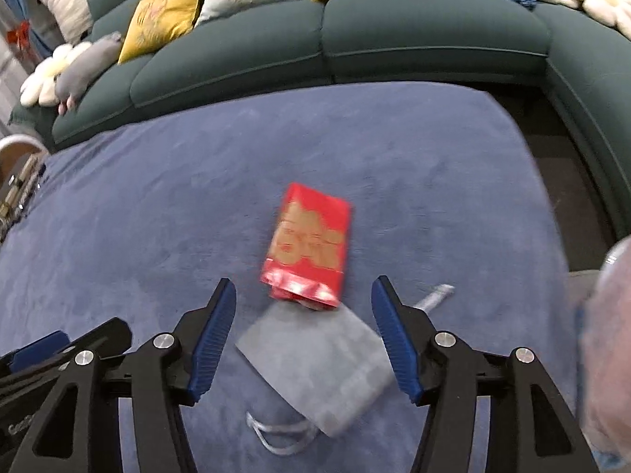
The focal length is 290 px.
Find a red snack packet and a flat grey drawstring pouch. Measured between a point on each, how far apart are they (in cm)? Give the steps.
Red snack packet: at (309, 249), depth ≈ 19.8 cm
Flat grey drawstring pouch: at (320, 365), depth ≈ 16.8 cm
Gap in the image plane ≈ 7.4 cm
Depth gap = 19.8 - 16.8 = 3.0 cm
Distance = √(gap in the image plane² + depth gap²) = √(7.4² + 3.0²) = 8.0 cm
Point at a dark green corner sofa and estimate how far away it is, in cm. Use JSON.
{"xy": [348, 36], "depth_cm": 64.4}
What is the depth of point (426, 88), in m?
0.303
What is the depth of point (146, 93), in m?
0.831
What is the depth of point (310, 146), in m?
0.291
